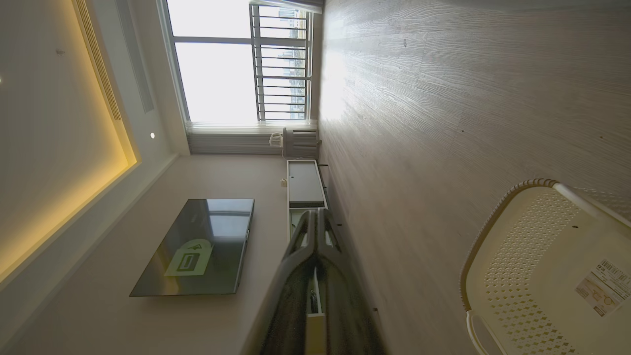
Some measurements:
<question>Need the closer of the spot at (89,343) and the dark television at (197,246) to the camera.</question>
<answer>spot at (89,343)</answer>
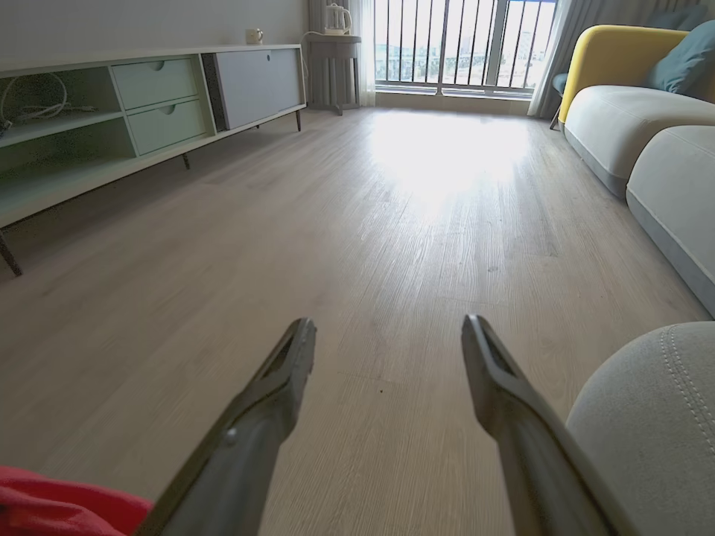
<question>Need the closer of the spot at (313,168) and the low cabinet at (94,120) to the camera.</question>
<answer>low cabinet at (94,120)</answer>
